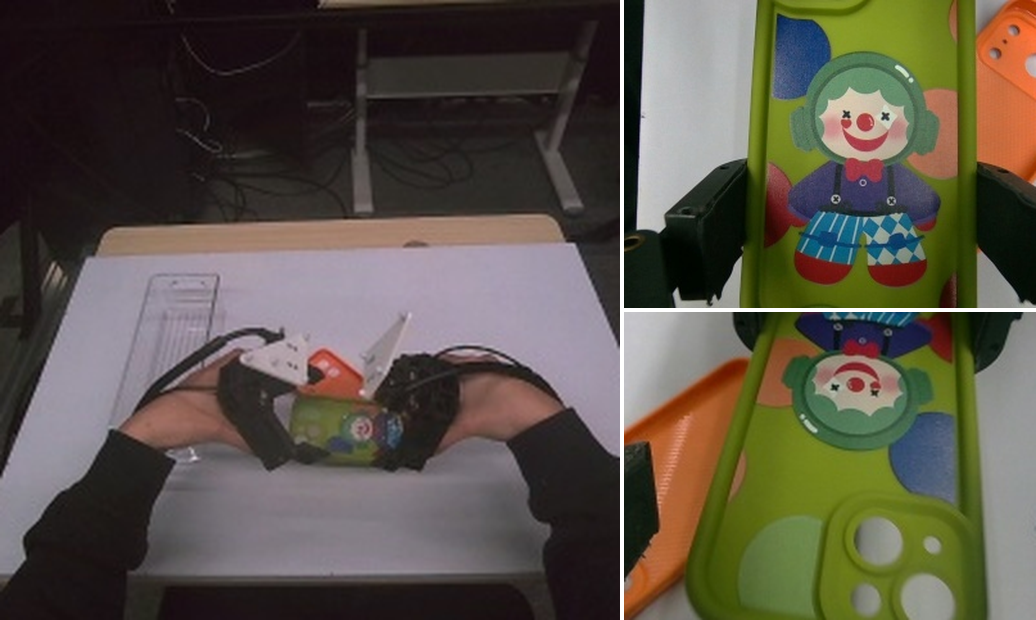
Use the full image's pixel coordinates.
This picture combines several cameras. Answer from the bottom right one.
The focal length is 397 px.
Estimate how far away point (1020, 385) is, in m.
0.223
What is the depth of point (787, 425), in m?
0.105
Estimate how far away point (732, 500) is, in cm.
9.5
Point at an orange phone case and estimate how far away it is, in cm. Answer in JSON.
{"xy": [670, 477], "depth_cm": 19.7}
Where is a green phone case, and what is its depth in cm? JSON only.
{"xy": [854, 458], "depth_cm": 10.0}
